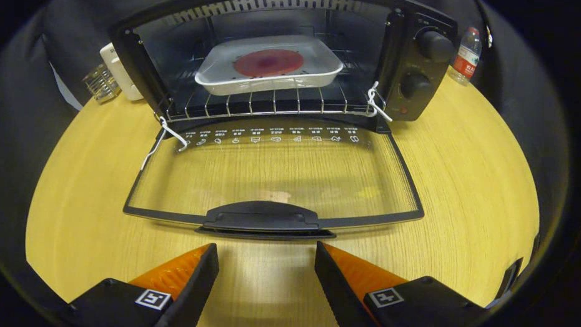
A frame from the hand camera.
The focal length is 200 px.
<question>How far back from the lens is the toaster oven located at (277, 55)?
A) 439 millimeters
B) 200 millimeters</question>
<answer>B) 200 millimeters</answer>
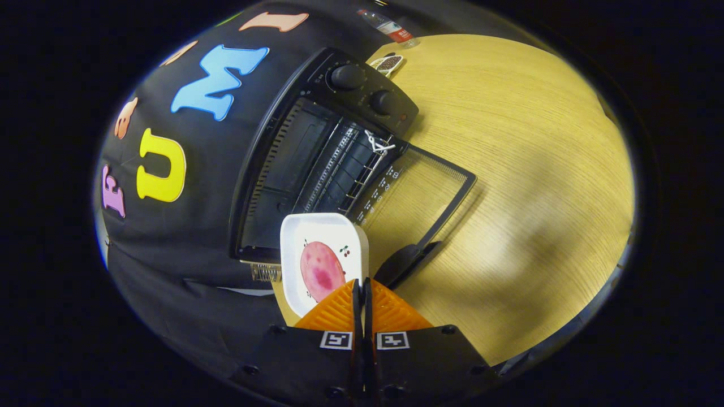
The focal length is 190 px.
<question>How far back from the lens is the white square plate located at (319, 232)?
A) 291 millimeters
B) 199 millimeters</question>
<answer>B) 199 millimeters</answer>
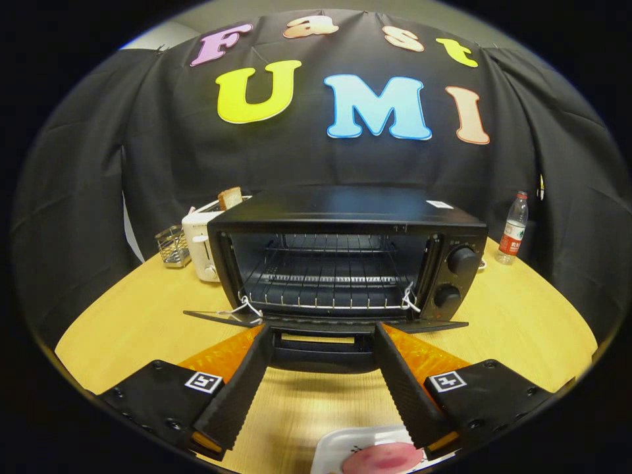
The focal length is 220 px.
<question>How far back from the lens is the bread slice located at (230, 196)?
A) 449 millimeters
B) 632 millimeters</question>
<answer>A) 449 millimeters</answer>
